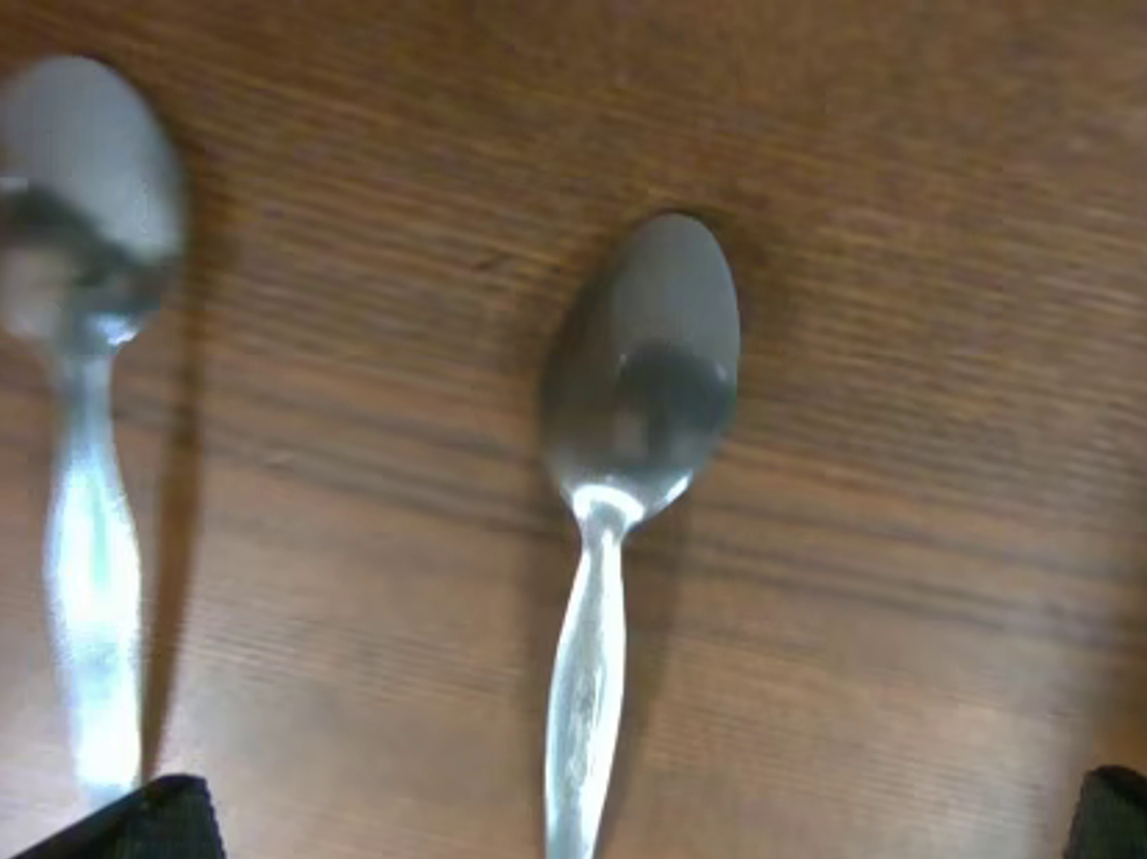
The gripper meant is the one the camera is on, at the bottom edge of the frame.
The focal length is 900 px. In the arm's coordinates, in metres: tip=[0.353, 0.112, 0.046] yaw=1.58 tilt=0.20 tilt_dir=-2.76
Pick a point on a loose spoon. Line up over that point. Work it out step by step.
Loose spoon: pixel (627, 500)
Spot straight below the gripper: (673, 614)
Offset right in the image ≈ -0.007 m
Offset up in the image ≈ 0.021 m
Image right, in the arm's axes = (cos(yaw), sin(yaw)) = (cos(1.58), sin(1.58)) = (-0.009, 1.000)
Image up, in the arm's axes = (-sin(yaw), cos(yaw)) = (-1.000, -0.009)
Move = offset right × image right + offset up × image up = -0.007 × (-0.009, 1.000) + 0.021 × (-1.000, -0.009) = (-0.021, -0.007) m
New position = tip + move = (0.353, 0.112) + (-0.021, -0.007) = (0.332, 0.105) m
Distance to move = √((-0.021)² + (-0.007)²) = 0.022 m
Already lined up (within 0.02 m)? 0.022 ≥ 0.02, so no
